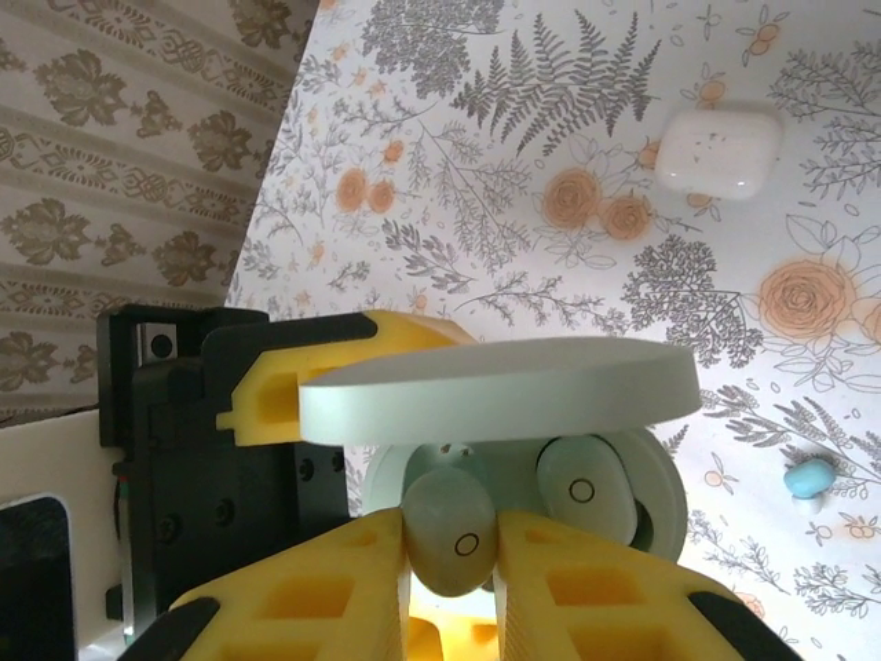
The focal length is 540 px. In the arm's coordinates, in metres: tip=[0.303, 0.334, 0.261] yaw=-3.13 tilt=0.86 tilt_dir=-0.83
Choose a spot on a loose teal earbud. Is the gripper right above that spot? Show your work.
Loose teal earbud: pixel (810, 478)
Going straight down, the gripper lands at: (451, 535)
Offset right in the picture: about 0.035 m
Offset up in the picture: about -0.011 m (measured parallel to the ground, though from here the point appears above the landing spot)
Picture right, in the arm's axes = (cos(yaw), sin(yaw)) = (cos(-3.13), sin(-3.13)) = (-1.000, -0.012)
Picture up, in the arm's axes = (-sin(yaw), cos(yaw)) = (0.012, -1.000)
Move = offset right * picture right + offset up * picture up = 0.035 * (-1.000, -0.012) + (-0.011) * (0.012, -1.000) = (-0.035, 0.011) m
Target = tip + move = (0.303, 0.334) + (-0.035, 0.011) = (0.268, 0.345) m
Distance to move = sqrt((-0.035)^2 + 0.011^2) = 0.037 m
Lined up (within 0.02 m)? 0.037 >= 0.02, so no
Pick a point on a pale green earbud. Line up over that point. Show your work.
Pale green earbud: pixel (448, 530)
Going straight down, the gripper lands at: (451, 535)
Offset right in the picture: about 0.007 m
Offset up in the picture: about 0.004 m
Picture right, in the arm's axes = (cos(yaw), sin(yaw)) = (cos(-3.13), sin(-3.13)) = (-1.000, -0.012)
Picture up, in the arm's axes = (-sin(yaw), cos(yaw)) = (0.012, -1.000)
Move = offset right * picture right + offset up * picture up = 0.007 * (-1.000, -0.012) + 0.004 * (0.012, -1.000) = (-0.007, -0.004) m
Target = tip + move = (0.303, 0.334) + (-0.007, -0.004) = (0.296, 0.330) m
Distance to move = sqrt((-0.007)^2 + (-0.004)^2) = 0.008 m
Lined up to begin with (within 0.02 m)? 0.008 < 0.02, so yes
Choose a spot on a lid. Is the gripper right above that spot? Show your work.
Lid: pixel (496, 393)
Going straight down, the gripper lands at: (451, 535)
Offset right in the picture: about 0.025 m
Offset up in the picture: about 0.024 m
Picture right, in the arm's axes = (cos(yaw), sin(yaw)) = (cos(-3.13), sin(-3.13)) = (-1.000, -0.012)
Picture up, in the arm's axes = (-sin(yaw), cos(yaw)) = (0.012, -1.000)
Move = offset right * picture right + offset up * picture up = 0.025 * (-1.000, -0.012) + 0.024 * (0.012, -1.000) = (-0.025, -0.024) m
Target = tip + move = (0.303, 0.334) + (-0.025, -0.024) = (0.278, 0.310) m
Distance to move = sqrt((-0.025)^2 + (-0.024)^2) = 0.035 m
Lined up (within 0.02 m)? 0.035 >= 0.02, so no
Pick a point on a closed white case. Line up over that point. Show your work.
Closed white case: pixel (719, 149)
Going straight down, the gripper lands at: (451, 535)
Offset right in the picture: about 0.015 m
Offset up in the picture: about 0.157 m
Picture right, in the arm's axes = (cos(yaw), sin(yaw)) = (cos(-3.13), sin(-3.13)) = (-1.000, -0.012)
Picture up, in the arm's axes = (-sin(yaw), cos(yaw)) = (0.012, -1.000)
Move = offset right * picture right + offset up * picture up = 0.015 * (-1.000, -0.012) + 0.157 * (0.012, -1.000) = (-0.013, -0.157) m
Target = tip + move = (0.303, 0.334) + (-0.013, -0.157) = (0.290, 0.177) m
Distance to move = sqrt((-0.013)^2 + (-0.157)^2) = 0.158 m
Lined up to begin with (within 0.02 m)? 0.158 >= 0.02, so no
